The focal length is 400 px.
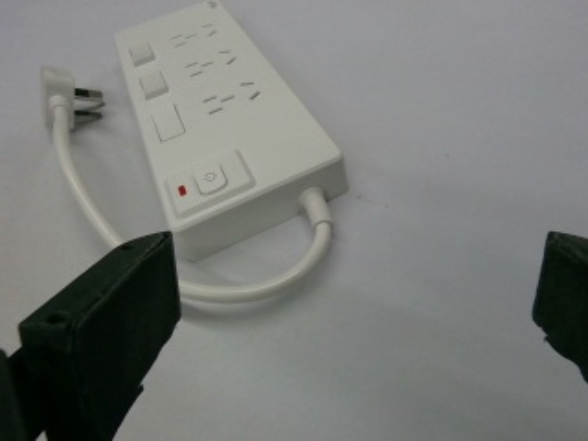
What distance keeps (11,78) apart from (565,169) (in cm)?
40.8

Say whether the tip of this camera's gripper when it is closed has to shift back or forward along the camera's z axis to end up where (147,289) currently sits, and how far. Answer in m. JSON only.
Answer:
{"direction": "back", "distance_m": 0.032}

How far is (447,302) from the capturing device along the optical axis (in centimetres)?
15.7

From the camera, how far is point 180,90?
9.49 inches

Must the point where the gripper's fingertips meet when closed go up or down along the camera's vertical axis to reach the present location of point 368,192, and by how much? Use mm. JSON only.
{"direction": "up", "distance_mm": 21}

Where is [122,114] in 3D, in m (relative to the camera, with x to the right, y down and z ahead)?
(-0.117, -0.073, 0.281)

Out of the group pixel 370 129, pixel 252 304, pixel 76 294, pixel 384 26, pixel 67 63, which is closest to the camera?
pixel 76 294

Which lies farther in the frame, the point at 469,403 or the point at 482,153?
the point at 482,153

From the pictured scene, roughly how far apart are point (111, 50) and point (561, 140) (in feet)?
1.121

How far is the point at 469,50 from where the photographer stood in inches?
10.10

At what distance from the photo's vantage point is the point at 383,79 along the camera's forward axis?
0.254 metres

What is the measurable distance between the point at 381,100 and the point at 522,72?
0.088 m

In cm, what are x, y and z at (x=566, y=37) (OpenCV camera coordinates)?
(17.8, -11.9, 24.7)

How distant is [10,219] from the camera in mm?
235

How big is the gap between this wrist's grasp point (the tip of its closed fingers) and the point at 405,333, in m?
0.062

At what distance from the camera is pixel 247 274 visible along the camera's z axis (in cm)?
18.3

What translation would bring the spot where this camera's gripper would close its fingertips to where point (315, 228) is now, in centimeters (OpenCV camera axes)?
(-0.6, -0.3, 7.0)

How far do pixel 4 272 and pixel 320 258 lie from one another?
0.533 ft

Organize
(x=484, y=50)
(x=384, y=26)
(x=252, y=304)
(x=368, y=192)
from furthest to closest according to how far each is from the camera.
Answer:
(x=384, y=26) → (x=484, y=50) → (x=368, y=192) → (x=252, y=304)

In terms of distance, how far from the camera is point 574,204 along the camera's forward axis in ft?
0.564

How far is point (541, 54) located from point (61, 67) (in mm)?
363

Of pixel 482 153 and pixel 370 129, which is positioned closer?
pixel 482 153

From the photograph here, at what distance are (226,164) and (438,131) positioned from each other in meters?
0.116

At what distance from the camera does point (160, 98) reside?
0.240 m

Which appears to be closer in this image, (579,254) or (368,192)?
(579,254)

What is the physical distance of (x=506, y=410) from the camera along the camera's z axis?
13.0 centimetres

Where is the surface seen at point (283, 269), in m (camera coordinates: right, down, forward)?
(-0.004, 0.022, 0.182)
